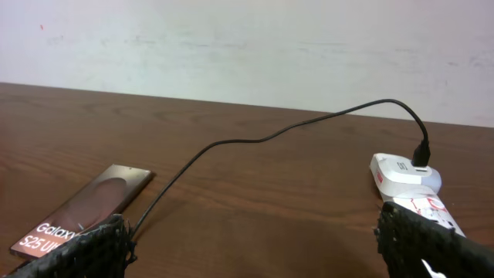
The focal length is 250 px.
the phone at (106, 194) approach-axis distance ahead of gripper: 20 centimeters
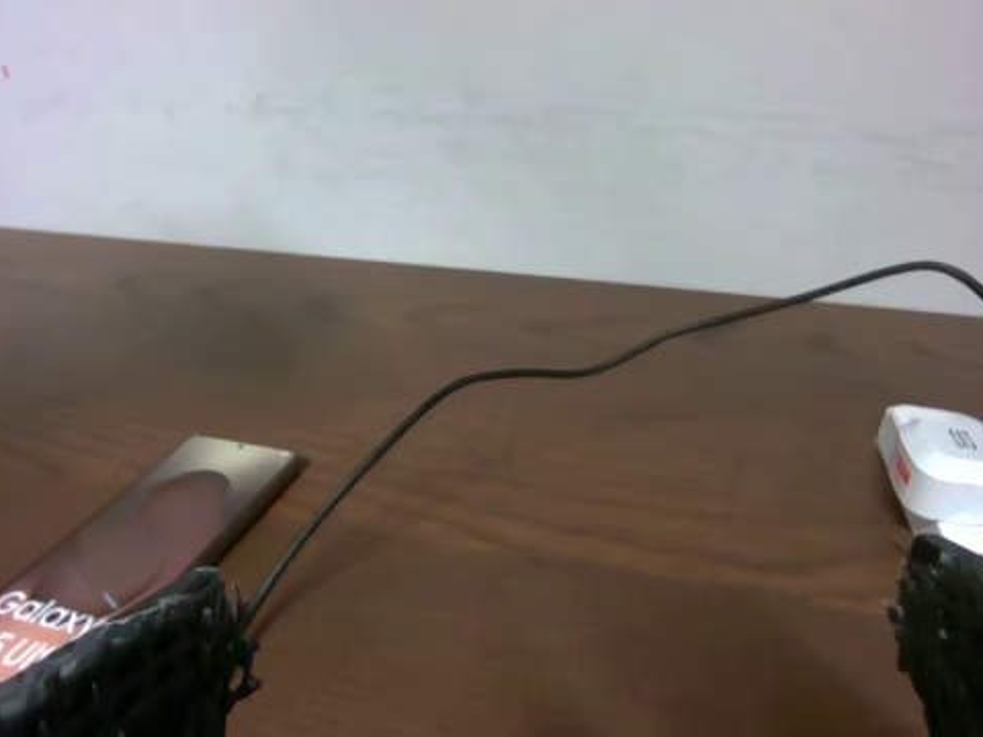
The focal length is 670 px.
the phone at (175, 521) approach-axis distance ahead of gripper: 19 centimeters
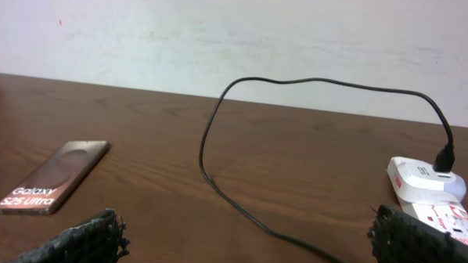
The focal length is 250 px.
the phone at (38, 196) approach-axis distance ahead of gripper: 19 centimeters
